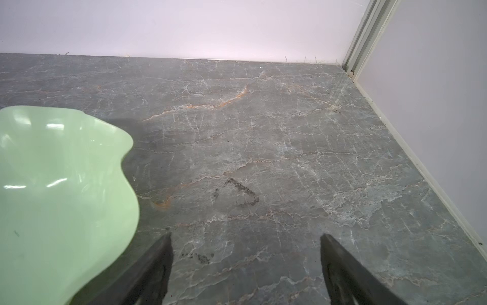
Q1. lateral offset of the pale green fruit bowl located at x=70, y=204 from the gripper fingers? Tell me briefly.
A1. 6.6 inches to the left, roughly.

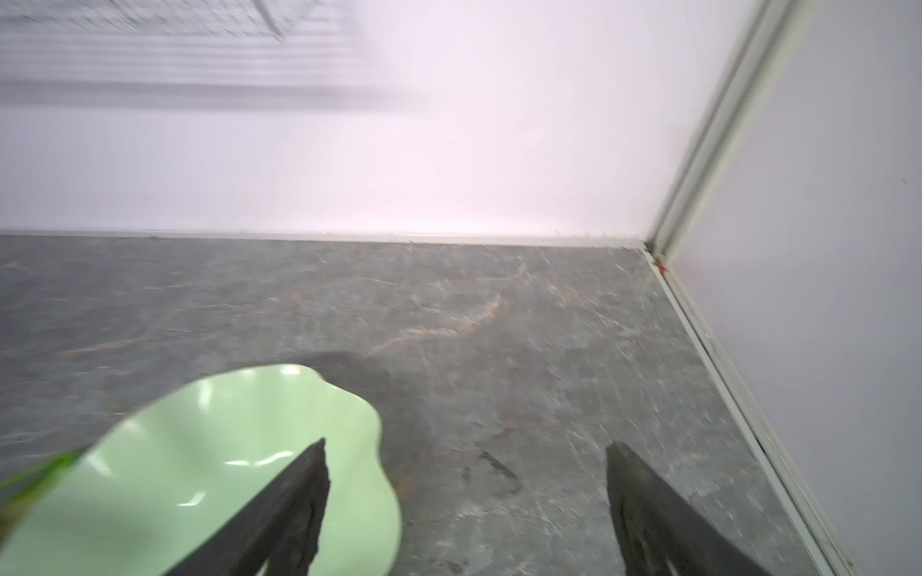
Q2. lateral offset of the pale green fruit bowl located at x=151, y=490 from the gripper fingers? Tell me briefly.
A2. 9.0 inches to the left, roughly.

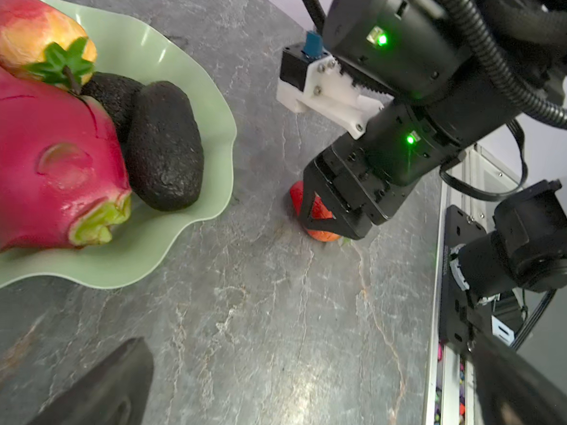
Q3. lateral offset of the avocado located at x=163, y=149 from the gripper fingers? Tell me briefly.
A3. 3.7 inches to the left, roughly.

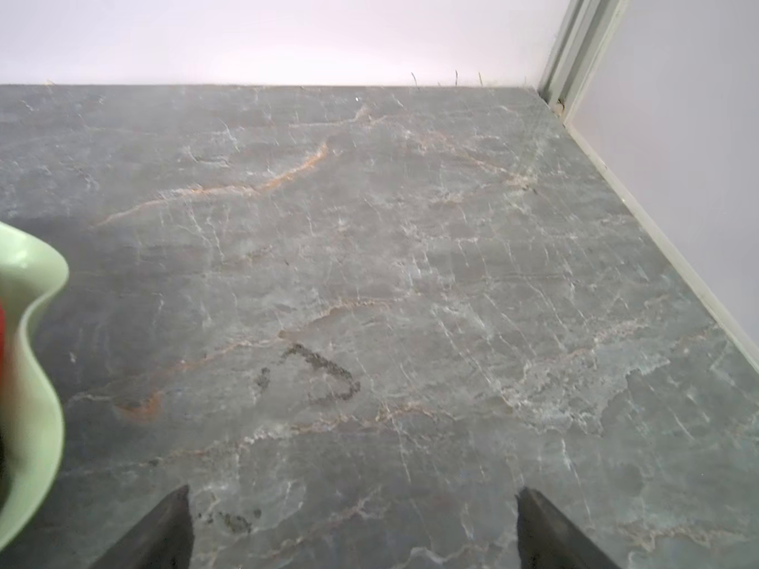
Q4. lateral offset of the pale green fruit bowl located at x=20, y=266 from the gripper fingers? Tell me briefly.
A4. 4.9 inches to the left, roughly.

